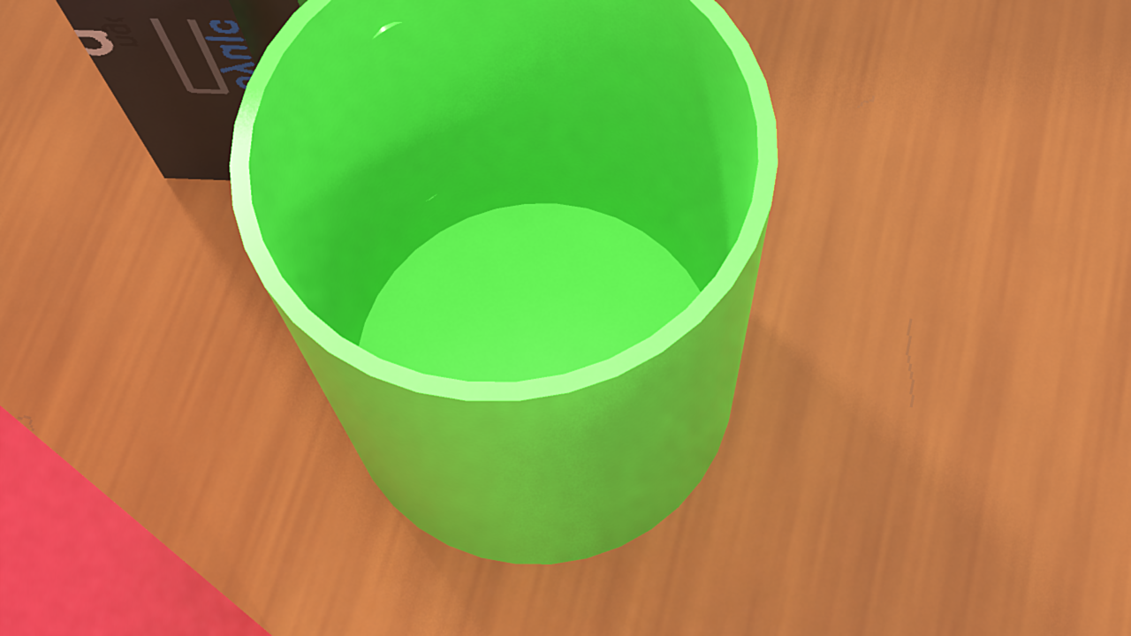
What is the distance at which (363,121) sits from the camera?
0.921 ft

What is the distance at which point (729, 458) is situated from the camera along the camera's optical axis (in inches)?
12.59

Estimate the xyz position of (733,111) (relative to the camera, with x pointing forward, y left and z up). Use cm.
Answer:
(25.1, -2.9, 3.5)

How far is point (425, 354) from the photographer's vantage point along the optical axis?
0.33 metres

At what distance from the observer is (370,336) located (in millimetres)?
330

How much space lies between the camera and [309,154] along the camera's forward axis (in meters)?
0.27

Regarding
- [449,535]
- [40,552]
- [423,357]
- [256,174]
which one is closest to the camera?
[40,552]

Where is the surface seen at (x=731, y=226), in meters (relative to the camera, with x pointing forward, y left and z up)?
(0.279, -0.032, 0.017)

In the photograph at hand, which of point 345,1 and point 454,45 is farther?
point 454,45

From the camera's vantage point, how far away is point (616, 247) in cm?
33.6

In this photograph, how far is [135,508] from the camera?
32.1cm

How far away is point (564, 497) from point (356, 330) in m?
0.08

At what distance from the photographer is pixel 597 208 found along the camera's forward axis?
0.34 metres

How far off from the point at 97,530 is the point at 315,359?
0.149 feet

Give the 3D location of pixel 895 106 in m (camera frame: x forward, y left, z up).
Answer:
(0.352, -0.079, 0.051)

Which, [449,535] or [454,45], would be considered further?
[449,535]

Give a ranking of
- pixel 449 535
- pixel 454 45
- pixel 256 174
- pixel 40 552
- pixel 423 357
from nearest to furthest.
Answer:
1. pixel 40 552
2. pixel 256 174
3. pixel 454 45
4. pixel 449 535
5. pixel 423 357

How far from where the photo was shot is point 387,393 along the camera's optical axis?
0.23 m

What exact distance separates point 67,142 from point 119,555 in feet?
0.56

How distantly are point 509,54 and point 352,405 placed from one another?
80 millimetres

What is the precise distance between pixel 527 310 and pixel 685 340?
112mm

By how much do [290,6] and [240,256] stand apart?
59 millimetres

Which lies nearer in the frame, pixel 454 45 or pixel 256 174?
pixel 256 174
